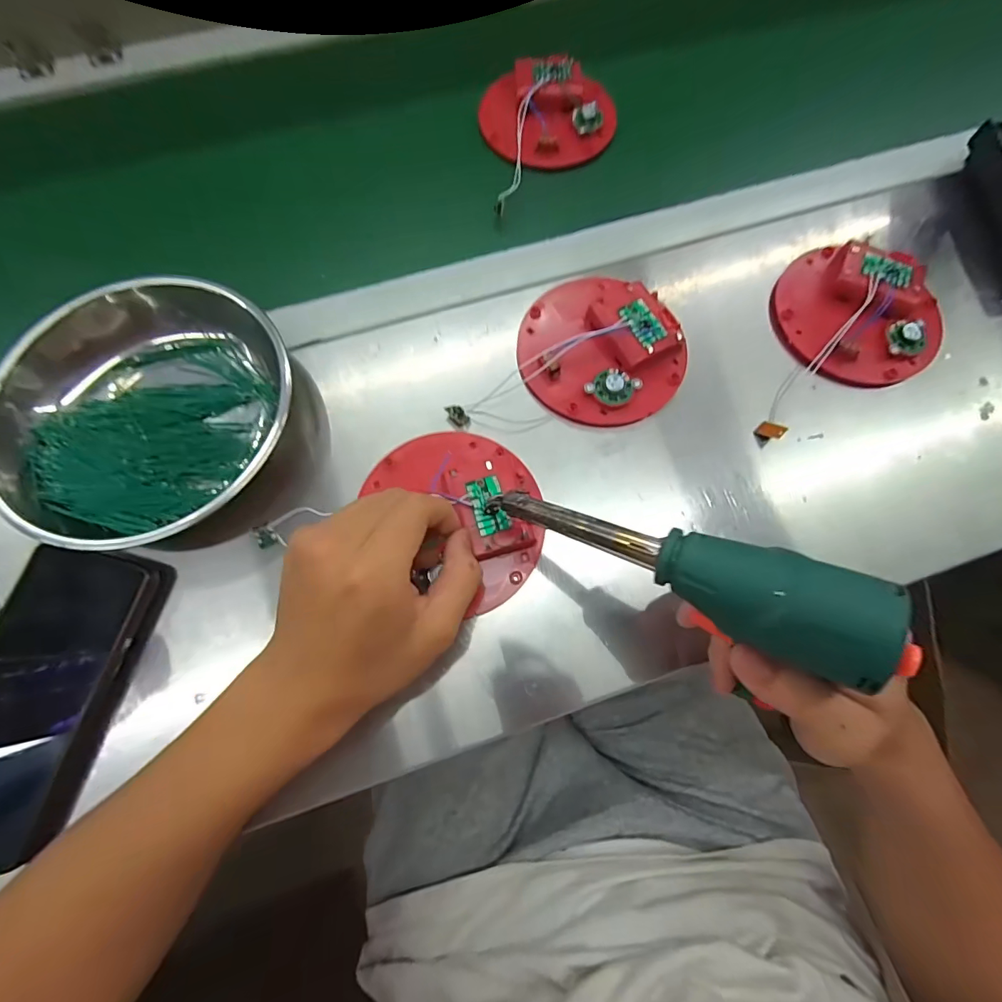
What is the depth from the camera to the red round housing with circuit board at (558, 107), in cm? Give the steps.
Edges: (478, 116), (617, 116)
Real size across the view ≈ 12.6 cm
Apparent size = 617 − 478 = 139 px
Focal length ≈ 450 px
Distance from the camera = focal length × real size ÷ apparent size = 450 × 12.6 ÷ 139 = 40.8 cm
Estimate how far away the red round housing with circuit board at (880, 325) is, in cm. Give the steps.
Edges: (769, 314), (941, 314)
Real size across the view ≈ 12.9 cm
Apparent size = 941 − 769 = 172 px
Distance from the camera = focal length × real size ÷ apparent size = 450 × 12.9 ÷ 172 = 33.8 cm
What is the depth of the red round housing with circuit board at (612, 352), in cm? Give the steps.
Edges: (516, 352), (688, 352)
Real size across the view ≈ 12.4 cm
Apparent size = 688 − 516 = 172 px
Distance from the camera = focal length × real size ÷ apparent size = 450 × 12.4 ÷ 172 = 32.4 cm
